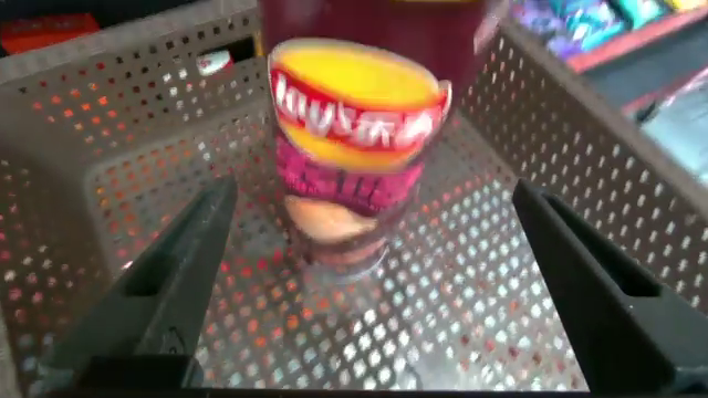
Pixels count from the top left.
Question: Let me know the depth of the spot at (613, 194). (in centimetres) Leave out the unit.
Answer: 23.8

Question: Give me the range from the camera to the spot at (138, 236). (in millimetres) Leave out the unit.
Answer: 256

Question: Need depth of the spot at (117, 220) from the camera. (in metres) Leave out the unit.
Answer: 0.257

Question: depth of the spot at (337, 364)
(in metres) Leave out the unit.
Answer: 0.232

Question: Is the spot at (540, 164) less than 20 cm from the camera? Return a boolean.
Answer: false

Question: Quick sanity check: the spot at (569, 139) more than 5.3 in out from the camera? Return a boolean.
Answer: true

